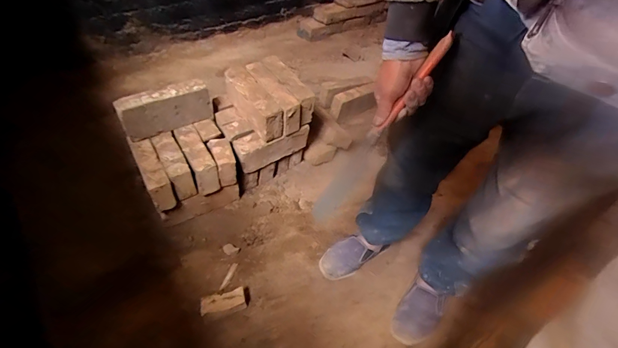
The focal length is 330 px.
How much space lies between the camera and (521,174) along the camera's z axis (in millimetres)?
498

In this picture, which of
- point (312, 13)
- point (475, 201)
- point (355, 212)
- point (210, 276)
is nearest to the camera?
point (475, 201)

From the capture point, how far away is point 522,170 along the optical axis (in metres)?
0.50

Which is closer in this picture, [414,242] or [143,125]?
[143,125]

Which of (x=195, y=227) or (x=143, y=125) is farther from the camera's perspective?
(x=195, y=227)

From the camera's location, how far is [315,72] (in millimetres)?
1869

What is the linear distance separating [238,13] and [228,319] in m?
1.58

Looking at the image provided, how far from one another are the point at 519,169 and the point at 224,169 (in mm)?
731

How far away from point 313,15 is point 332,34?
0.17 meters

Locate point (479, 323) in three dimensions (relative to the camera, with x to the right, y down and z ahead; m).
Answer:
(0.460, 0.402, 0.884)

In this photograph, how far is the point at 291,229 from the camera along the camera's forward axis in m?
1.07

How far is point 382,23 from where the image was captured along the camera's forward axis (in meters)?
2.20

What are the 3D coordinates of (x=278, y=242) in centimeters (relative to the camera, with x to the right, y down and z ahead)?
(-9.4, 21.5, 102.5)

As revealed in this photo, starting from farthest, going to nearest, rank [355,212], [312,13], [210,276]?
[312,13] → [355,212] → [210,276]

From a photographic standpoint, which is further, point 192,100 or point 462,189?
point 462,189

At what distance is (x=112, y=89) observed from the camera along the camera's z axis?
64.11 inches

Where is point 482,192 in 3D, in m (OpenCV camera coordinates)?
(0.300, 0.032, 0.568)

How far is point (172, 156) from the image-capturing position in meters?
0.93

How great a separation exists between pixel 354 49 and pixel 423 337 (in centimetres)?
171.3

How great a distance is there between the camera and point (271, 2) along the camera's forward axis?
191.2 cm

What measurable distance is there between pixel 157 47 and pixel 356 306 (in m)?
1.60

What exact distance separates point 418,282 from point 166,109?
0.87 meters

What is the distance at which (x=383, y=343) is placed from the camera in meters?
0.86
